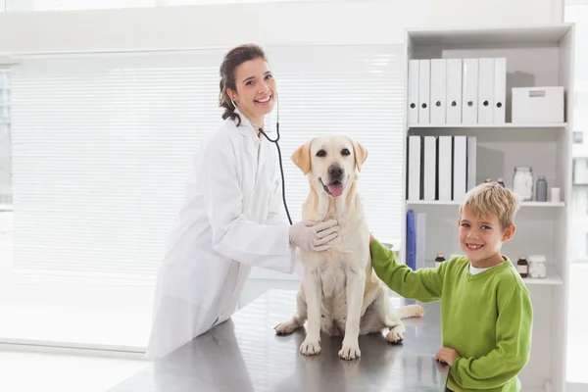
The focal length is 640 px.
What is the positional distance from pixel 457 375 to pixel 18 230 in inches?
137

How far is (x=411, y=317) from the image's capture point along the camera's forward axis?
204 cm

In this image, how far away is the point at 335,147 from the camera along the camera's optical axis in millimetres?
1594

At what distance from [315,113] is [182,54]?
0.89 m

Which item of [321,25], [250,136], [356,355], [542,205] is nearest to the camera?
[356,355]

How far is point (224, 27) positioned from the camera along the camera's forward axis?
12.0ft

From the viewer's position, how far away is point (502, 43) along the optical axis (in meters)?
3.30

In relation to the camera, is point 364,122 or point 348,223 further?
point 364,122

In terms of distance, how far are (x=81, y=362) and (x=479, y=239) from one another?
3139mm

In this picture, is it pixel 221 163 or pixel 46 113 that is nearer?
pixel 221 163

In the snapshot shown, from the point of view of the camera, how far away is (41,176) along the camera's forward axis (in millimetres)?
4176

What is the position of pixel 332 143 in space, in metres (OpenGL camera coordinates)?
(0.10, 0.13, -1.59)

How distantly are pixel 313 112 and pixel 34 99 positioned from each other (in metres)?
1.84

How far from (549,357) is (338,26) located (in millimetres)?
2124

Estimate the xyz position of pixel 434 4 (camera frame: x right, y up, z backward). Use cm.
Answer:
(75, 102, -341)

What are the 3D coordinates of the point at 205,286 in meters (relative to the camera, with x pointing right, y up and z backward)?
(-0.28, -0.28, -2.00)

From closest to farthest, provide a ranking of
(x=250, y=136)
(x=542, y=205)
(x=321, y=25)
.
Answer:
(x=250, y=136) < (x=542, y=205) < (x=321, y=25)

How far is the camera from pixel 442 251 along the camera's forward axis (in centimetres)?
343

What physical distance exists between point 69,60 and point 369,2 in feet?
6.33

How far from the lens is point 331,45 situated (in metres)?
3.62

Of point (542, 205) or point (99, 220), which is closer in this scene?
point (542, 205)

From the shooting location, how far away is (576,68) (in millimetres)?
3391

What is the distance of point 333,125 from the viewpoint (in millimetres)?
3713
